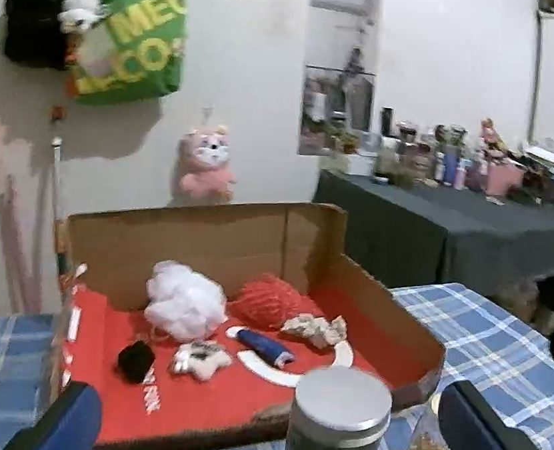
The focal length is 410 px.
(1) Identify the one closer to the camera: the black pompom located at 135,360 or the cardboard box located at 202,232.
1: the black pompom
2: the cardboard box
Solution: 1
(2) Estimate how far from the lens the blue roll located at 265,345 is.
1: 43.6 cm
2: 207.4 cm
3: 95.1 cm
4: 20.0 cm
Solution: 1
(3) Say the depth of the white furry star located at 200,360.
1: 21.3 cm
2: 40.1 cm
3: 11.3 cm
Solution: 2
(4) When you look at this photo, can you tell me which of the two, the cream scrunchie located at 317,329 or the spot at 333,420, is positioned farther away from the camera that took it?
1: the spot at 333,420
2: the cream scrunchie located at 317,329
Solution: 2
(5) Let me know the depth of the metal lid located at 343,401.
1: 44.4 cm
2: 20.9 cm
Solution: 2
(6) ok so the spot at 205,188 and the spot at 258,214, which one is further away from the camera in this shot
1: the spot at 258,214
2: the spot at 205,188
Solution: 2
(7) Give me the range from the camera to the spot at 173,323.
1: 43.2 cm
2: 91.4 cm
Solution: 1
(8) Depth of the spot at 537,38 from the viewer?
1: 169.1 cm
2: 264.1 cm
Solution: 1
